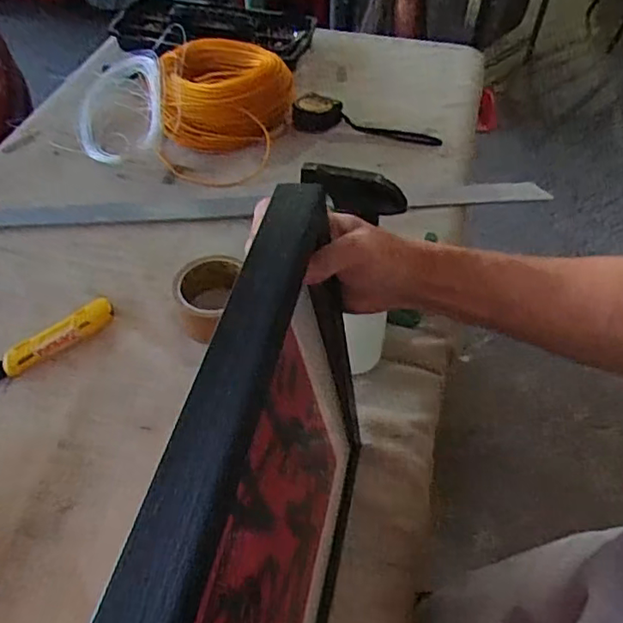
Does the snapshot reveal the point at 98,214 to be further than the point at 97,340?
Yes

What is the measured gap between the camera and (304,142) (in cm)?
92.7

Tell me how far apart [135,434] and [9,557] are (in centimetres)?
14.8

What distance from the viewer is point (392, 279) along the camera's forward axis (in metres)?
0.385

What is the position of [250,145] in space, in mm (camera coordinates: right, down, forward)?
(-93, -253, 887)

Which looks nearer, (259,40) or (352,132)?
(352,132)

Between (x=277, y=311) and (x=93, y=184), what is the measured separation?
1.974 ft

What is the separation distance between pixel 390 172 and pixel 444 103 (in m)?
0.224

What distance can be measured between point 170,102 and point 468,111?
49.4cm

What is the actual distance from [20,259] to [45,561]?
0.389m

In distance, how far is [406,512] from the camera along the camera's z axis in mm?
543

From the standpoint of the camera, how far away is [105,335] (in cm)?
66.1

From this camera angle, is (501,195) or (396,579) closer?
(396,579)

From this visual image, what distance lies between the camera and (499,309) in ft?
1.291

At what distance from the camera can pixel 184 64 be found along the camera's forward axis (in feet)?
3.010

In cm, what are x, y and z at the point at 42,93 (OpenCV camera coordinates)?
(-114.1, -92.7, 247.3)

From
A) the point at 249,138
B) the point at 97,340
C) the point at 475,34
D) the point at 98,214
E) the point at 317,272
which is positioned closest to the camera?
the point at 317,272

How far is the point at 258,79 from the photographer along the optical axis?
0.878 meters

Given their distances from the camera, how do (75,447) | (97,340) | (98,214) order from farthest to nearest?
(98,214) → (97,340) → (75,447)

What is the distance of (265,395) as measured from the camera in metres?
0.355

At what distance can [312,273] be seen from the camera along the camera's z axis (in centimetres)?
36.4

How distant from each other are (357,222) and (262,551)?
21.4cm

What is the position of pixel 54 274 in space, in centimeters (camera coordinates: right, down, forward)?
(-32.2, -4.7, 73.1)
